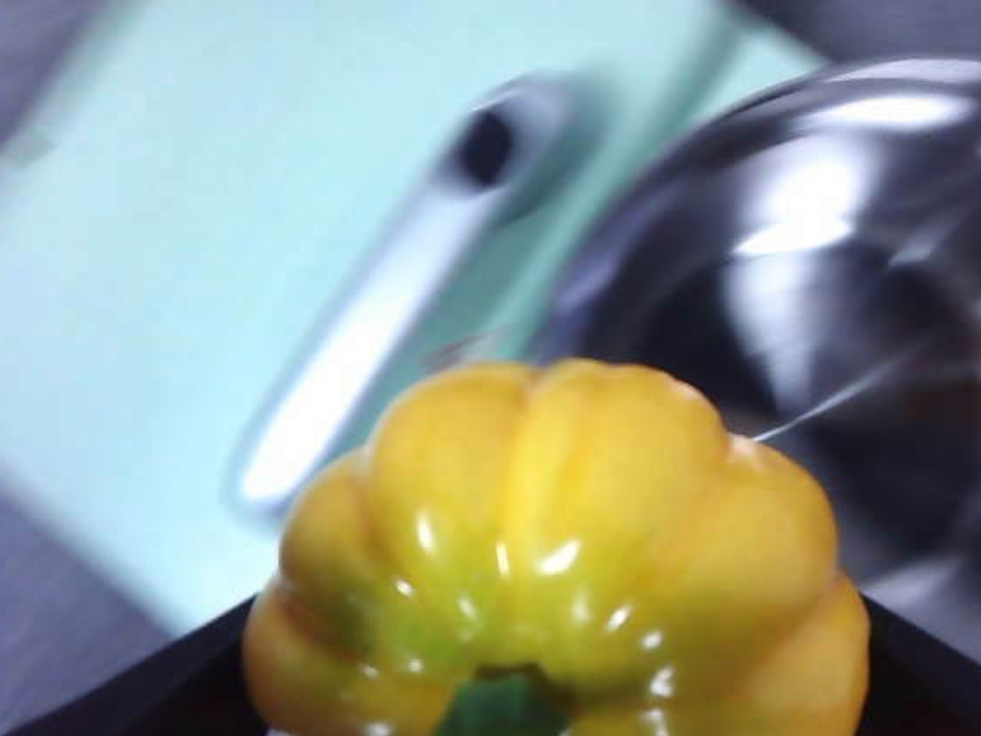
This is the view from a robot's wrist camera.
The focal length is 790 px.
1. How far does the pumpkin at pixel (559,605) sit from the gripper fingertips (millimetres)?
45 millimetres
